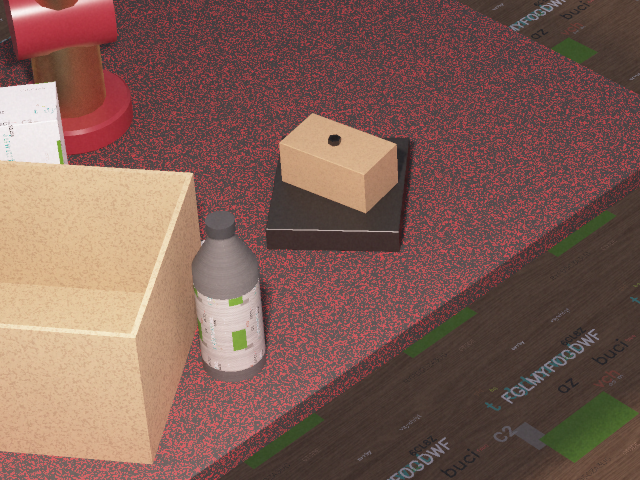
- straight-line distance the box at (x=340, y=166) to the bottle at (x=228, y=303): 28 cm
- line length the spot at (x=26, y=67) to the spot at (x=2, y=293): 44 cm
- range to the box at (x=340, y=166): 258 cm
- the bottle at (x=228, y=303) range from camera: 238 cm
- the spot at (x=260, y=314) depth estimate: 242 cm
- the spot at (x=409, y=18) range from camera: 295 cm
- the spot at (x=2, y=293) distance to camera: 257 cm
